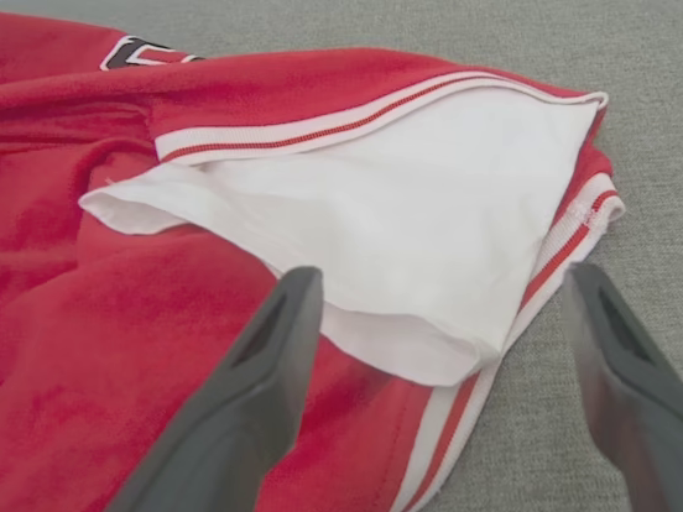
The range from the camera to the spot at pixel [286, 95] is 9.5 in.
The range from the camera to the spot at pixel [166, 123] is 9.7 in.
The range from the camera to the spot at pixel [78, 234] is 8.5 in.
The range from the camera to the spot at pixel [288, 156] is 9.0 in.
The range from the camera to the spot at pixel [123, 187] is 8.2 in.
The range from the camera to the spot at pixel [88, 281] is 7.1 in.
